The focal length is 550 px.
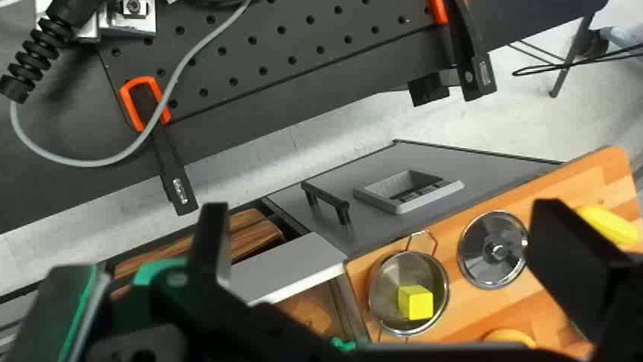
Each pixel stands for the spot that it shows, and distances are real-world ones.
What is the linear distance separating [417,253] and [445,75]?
245 millimetres

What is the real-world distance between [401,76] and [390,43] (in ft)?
0.110

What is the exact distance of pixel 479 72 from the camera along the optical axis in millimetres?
523

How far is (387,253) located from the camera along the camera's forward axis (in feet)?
2.327

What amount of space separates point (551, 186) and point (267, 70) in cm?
44.4

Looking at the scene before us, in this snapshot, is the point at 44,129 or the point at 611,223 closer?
the point at 44,129

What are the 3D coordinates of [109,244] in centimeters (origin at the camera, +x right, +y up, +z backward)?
(-50.7, -15.2, -130.2)

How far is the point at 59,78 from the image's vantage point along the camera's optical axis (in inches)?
17.82

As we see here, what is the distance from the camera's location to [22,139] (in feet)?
1.419

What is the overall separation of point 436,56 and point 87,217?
1013mm

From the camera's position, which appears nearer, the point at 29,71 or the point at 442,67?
the point at 29,71

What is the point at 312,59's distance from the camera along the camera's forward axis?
50.6 centimetres

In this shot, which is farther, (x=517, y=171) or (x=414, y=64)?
(x=517, y=171)

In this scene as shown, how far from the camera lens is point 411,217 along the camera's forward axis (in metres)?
0.795

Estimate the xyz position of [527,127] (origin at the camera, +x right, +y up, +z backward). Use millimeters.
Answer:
(559, 146, -1536)

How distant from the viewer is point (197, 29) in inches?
18.51

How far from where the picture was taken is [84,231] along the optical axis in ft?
4.207

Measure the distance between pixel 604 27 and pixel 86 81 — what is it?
4.617 ft

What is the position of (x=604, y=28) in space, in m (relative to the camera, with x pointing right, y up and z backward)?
(0.731, 0.397, -1.466)

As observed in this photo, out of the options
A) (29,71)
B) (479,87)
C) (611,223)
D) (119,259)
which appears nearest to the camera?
(29,71)

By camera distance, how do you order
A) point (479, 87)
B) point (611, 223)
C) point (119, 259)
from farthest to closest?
1. point (119, 259)
2. point (611, 223)
3. point (479, 87)

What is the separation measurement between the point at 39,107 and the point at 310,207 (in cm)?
66.3

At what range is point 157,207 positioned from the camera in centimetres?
131.8
